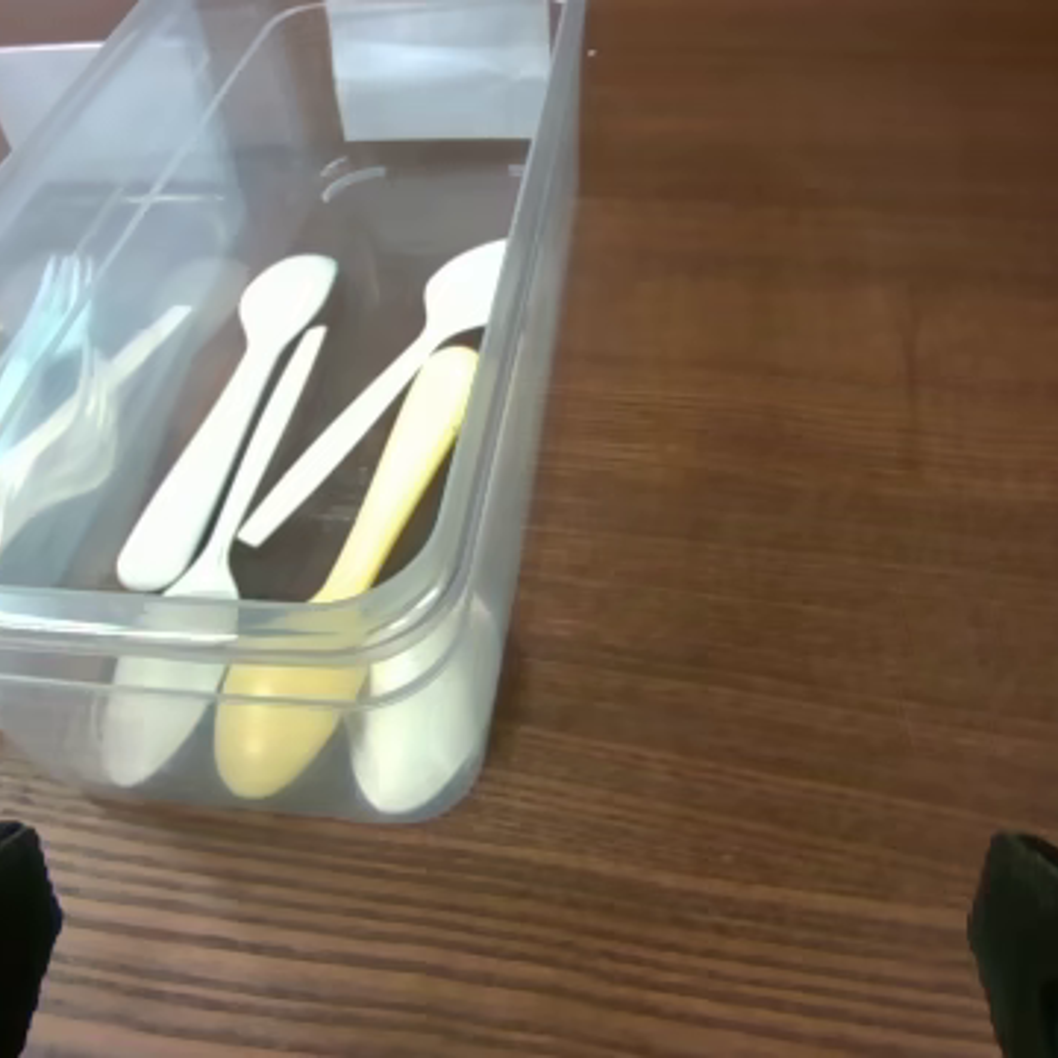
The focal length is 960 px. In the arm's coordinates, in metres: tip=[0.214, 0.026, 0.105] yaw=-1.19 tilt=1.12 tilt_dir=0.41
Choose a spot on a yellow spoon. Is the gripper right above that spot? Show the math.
Yellow spoon: pixel (268, 736)
Spot straight below the gripper: below the image
Gap right in the image ≈ -0.053 m
Gap up in the image ≈ 0.055 m
Image right, in the arm's axes = (cos(yaw), sin(yaw)) = (cos(-1.19), sin(-1.19)) = (0.372, -0.928)
Image up, in the arm's axes = (-sin(yaw), cos(yaw)) = (0.928, 0.372)
Move = gap right × image right + gap up × image up = -0.053 × (0.372, -0.928) + 0.055 × (0.928, 0.372) = (0.031, 0.070) m
Goal = tip + move = (0.214, 0.026) + (0.031, 0.070) = (0.245, 0.096) m
Distance to move = √(0.031² + 0.070²) = 0.077 m
Lined up (within 0.02 m)? 0.077 ≥ 0.02, so no
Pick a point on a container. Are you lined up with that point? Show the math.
Container: pixel (360, 142)
Spot straight below the gripper: below the image
Gap right in the image ≈ -0.076 m
Gap up in the image ≈ 0.358 m
Image right, in the arm's axes = (cos(yaw), sin(yaw)) = (cos(-1.19), sin(-1.19)) = (0.372, -0.928)
Image up, in the arm's axes = (-sin(yaw), cos(yaw)) = (0.928, 0.372)
Move = gap right × image right + gap up × image up = -0.076 × (0.372, -0.928) + 0.358 × (0.928, 0.372) = (0.304, 0.204) m
Goal = tip + move = (0.214, 0.026) + (0.304, 0.204) = (0.518, 0.230) m
Distance to move = √(0.304² + 0.204²) = 0.366 m
Lined up (within 0.02 m)? 0.366 ≥ 0.02, so no
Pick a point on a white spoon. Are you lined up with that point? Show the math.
White spoon: pixel (280, 304)
Spot straight below the gripper: below the image
Gap right in the image ≈ -0.093 m
Gap up in the image ≈ 0.248 m
Image right, in the arm's axes = (cos(yaw), sin(yaw)) = (cos(-1.19), sin(-1.19)) = (0.372, -0.928)
Image up, in the arm's axes = (-sin(yaw), cos(yaw)) = (0.928, 0.372)
Move = gap right × image right + gap up × image up = -0.093 × (0.372, -0.928) + 0.248 × (0.928, 0.372) = (0.196, 0.179) m
Goal = tip + move = (0.214, 0.026) + (0.196, 0.179) = (0.410, 0.205) m
Distance to move = √(0.196² + 0.179²) = 0.265 m
Lined up (within 0.02 m)? 0.265 ≥ 0.02, so no
